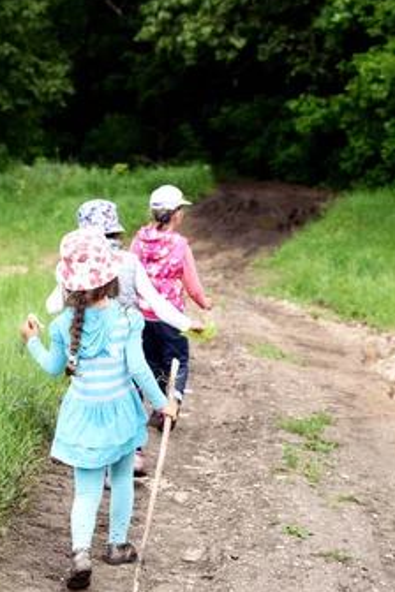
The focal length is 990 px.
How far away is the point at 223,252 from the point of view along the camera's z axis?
750 inches

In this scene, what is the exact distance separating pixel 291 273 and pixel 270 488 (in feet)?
32.3

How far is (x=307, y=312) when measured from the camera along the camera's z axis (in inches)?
527

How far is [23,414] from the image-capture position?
576 cm

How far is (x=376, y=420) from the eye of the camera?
8.09 meters

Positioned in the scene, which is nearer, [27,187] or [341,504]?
[341,504]

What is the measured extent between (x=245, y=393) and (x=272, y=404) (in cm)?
43

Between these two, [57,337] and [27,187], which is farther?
[27,187]

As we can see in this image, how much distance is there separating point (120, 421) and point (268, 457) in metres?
2.31

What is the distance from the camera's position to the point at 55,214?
809 inches

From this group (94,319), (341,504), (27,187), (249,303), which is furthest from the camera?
(27,187)

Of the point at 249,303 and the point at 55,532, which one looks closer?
the point at 55,532

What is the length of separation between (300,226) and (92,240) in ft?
53.8

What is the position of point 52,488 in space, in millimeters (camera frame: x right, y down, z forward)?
(-822, 1092, 5573)

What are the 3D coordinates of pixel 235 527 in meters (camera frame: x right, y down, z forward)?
(0.21, 1.27, 5.36)

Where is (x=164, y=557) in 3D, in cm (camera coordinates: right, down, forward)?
(-17, 133, 499)

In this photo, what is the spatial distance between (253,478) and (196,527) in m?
0.85

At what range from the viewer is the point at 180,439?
7029 millimetres

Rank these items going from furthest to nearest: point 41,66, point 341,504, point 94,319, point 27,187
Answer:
point 41,66 → point 27,187 → point 341,504 → point 94,319

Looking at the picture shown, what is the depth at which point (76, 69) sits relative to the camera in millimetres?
37556

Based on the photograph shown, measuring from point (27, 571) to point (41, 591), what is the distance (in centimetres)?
17

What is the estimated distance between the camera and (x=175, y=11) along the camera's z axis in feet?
95.0

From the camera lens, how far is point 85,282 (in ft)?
14.2
